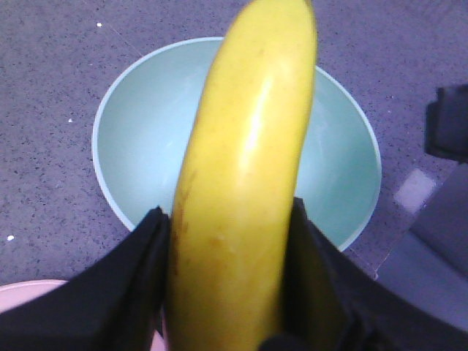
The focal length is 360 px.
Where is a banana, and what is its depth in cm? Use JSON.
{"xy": [241, 182], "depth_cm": 9.9}
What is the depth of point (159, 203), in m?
0.281
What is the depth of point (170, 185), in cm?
30.1
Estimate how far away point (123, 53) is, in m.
0.409
